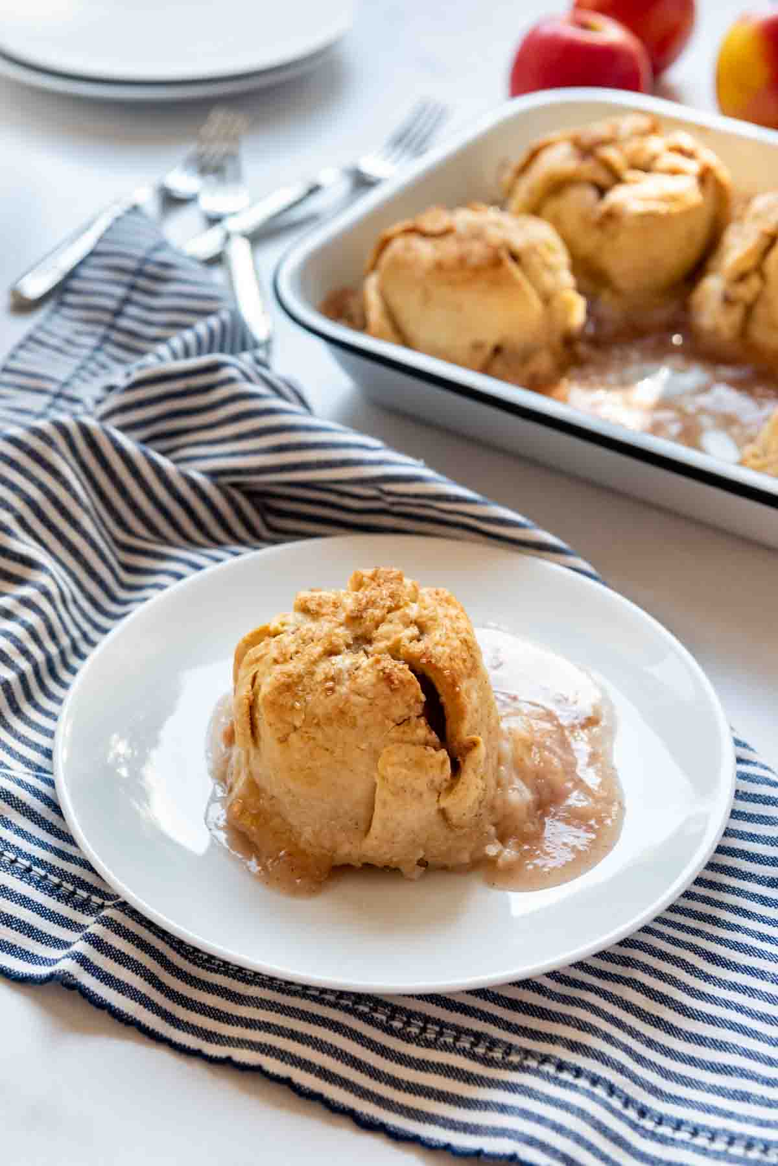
How far from the camera would you say the apple dumpling seen at (365, 731) is, in centimetres?
66.7

Where along the depth axis is the red apple seen at (580, 55), counting from the camera, in centimetres?
104.8

Tell me the distance from the viewpoint to the dumpling in baking dish seen at (625, 204). Give it in centimetres.
90.5

is the white plate seen at (380, 913) behind the fork seen at (328, 178) depth-wise
Reply YES or NO.
NO

From the white plate seen at (380, 913), how far is the fork seen at (328, 178), in centimetres?
48.7

